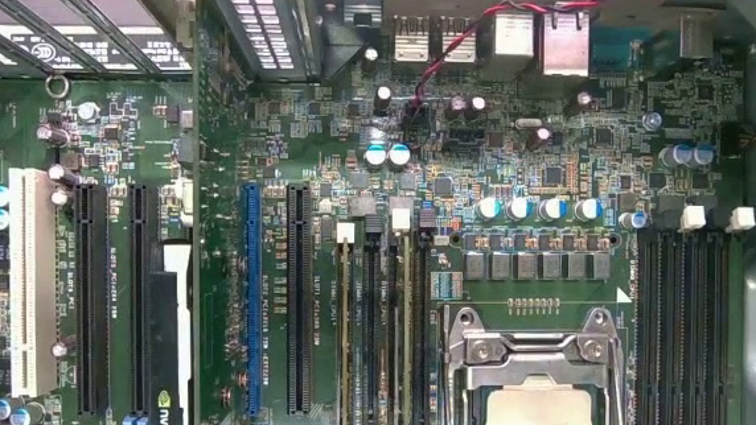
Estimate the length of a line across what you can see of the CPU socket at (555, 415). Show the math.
Actual span ≈ 7.2 cm
Edge pixels: (450, 415), (624, 415)
Apparent span = 624 - 450 = 174 px
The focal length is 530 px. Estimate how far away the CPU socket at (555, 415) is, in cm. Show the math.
Distance = focal length * actual span / apparent span = 530 * 7.2 / 174 = 21.9 cm
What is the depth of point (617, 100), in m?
0.22
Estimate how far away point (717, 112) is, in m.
0.22
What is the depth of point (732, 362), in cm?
21.9
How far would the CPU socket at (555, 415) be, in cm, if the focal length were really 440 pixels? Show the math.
Distance = focal length * actual span / apparent span = 440 * 7.2 / 174 = 18.2 cm
